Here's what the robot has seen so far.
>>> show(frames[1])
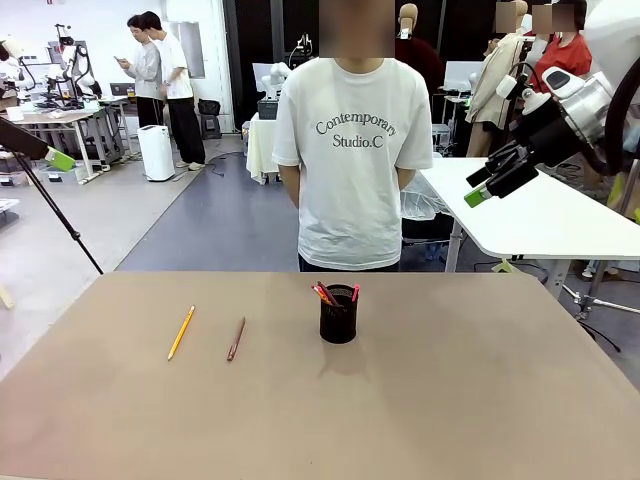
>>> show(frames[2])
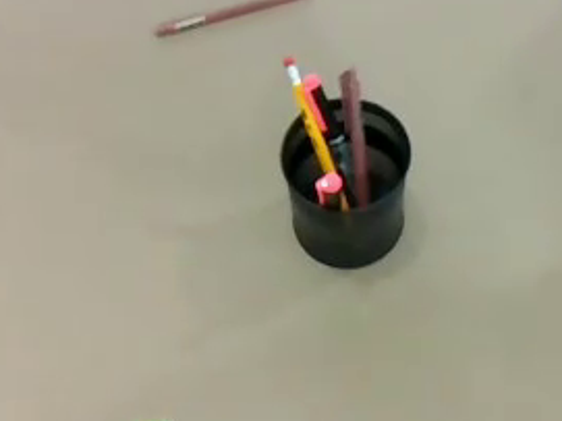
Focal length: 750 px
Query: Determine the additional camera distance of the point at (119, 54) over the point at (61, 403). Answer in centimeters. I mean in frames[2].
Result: 13.0
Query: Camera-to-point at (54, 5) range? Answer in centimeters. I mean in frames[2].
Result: 68.4
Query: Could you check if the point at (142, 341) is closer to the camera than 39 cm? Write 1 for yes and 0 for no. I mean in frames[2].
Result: 0
